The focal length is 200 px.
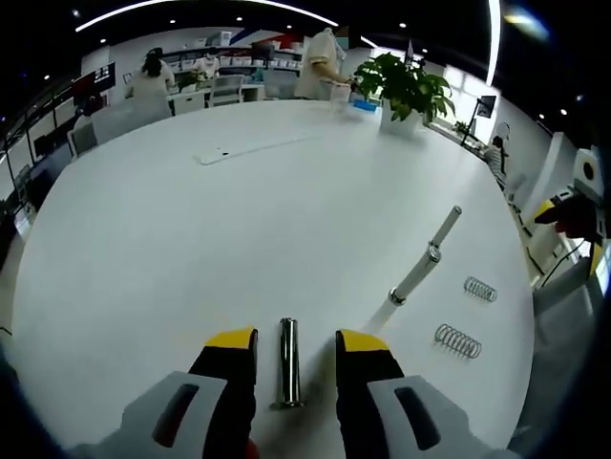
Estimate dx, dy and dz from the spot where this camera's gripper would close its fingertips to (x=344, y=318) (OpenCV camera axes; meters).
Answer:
(0.029, 0.001, 0.023)

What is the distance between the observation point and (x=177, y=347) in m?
0.104

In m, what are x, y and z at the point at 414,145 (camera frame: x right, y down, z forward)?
(0.408, -0.331, 0.583)

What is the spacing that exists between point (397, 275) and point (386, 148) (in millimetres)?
418

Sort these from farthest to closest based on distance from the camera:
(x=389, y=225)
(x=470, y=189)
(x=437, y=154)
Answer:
(x=437, y=154)
(x=470, y=189)
(x=389, y=225)

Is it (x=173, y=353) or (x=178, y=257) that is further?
(x=178, y=257)

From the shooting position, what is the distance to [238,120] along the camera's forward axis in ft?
1.683

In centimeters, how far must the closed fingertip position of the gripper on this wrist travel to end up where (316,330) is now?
1.7

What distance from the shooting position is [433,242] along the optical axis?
8.02 inches

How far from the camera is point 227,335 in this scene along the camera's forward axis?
0.299ft

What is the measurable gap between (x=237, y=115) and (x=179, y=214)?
0.547 m

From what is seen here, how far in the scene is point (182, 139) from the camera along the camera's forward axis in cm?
38.1

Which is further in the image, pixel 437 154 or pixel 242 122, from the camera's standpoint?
pixel 437 154

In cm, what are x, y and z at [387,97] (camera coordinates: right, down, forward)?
(30.5, -49.8, 53.6)

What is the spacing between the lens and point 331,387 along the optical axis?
4.00 inches

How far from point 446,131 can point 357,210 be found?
344.8cm

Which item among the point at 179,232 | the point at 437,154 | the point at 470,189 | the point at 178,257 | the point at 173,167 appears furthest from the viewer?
the point at 437,154

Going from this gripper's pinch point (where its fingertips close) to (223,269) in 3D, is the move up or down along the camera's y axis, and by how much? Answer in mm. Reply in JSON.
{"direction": "up", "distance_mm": 33}

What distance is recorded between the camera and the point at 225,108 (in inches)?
26.54

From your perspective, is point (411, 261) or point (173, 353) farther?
point (411, 261)

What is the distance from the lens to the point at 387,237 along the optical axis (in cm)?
20.7

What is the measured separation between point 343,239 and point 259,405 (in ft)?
0.531

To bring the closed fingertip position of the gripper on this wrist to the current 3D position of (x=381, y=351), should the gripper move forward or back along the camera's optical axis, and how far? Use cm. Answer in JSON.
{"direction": "back", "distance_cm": 3.6}

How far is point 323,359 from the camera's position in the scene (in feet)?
0.379

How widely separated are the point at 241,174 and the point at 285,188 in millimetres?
73

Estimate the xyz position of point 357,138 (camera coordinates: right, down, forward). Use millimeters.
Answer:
(154, -270, 483)

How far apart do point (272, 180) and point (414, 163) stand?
0.378 m
